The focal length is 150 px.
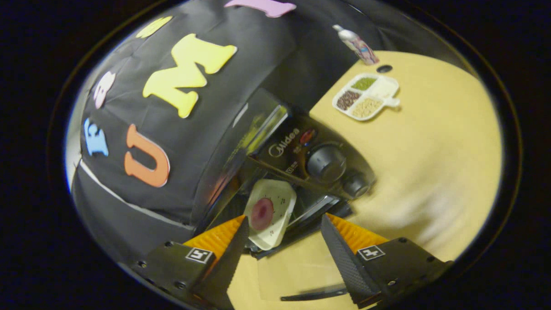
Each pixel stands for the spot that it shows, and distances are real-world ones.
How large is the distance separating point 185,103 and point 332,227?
1.901 feet

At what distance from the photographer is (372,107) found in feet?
0.786

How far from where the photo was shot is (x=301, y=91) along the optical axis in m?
0.481

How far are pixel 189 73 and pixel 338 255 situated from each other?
25.61 inches

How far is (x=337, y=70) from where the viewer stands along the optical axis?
411mm

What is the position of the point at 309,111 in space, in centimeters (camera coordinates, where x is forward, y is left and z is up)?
(50.6, -12.3, 18.5)

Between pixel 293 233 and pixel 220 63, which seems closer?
pixel 293 233

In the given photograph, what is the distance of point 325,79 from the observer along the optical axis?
1.453 ft

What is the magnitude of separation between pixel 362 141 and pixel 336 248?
9.23 inches

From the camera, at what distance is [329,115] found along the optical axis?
369 millimetres

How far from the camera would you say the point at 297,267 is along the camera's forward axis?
19.9 cm

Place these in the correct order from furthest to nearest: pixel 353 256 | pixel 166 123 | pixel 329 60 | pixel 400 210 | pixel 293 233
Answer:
pixel 166 123, pixel 329 60, pixel 293 233, pixel 400 210, pixel 353 256

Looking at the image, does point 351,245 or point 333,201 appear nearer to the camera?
point 351,245

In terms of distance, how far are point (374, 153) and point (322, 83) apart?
38.2cm

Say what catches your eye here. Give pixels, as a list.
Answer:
- bottle [359, 44]

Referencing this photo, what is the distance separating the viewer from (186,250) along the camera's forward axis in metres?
0.060

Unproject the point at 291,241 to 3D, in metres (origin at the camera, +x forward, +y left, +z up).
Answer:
(0.223, -0.027, -0.181)

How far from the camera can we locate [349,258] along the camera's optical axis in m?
0.059
